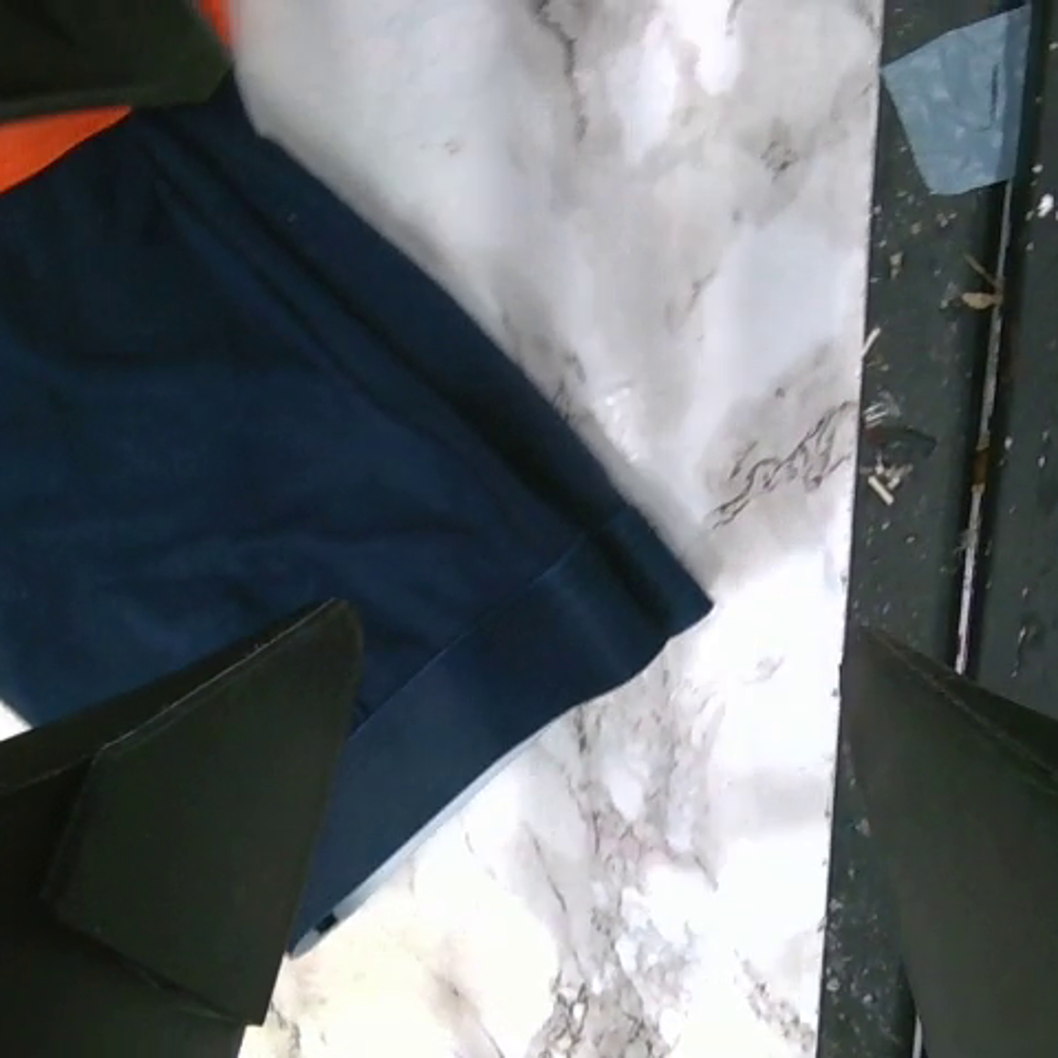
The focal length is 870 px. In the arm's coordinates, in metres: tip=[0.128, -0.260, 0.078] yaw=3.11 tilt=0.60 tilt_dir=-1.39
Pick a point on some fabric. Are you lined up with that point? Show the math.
Fabric: at (203, 413)
Going straight down, the gripper lands at: (625, 553)
Gap right in the image: about -0.100 m
Gap up in the image: about 0.031 m
Image right, in the arm's axes = (cos(yaw), sin(yaw)) = (cos(3.11), sin(3.11)) = (-1.000, 0.032)
Image up, in the arm's axes = (-sin(yaw), cos(yaw)) = (-0.032, -1.000)
Move = gap right * image right + gap up * image up = -0.100 * (-1.000, 0.032) + 0.031 * (-0.032, -1.000) = (0.099, -0.034) m
Target = tip + move = (0.128, -0.260) + (0.099, -0.034) = (0.227, -0.294) m
Distance to move = sqrt(0.099^2 + (-0.034)^2) = 0.105 m
Lined up (within 0.02 m)? 0.105 >= 0.02, so no
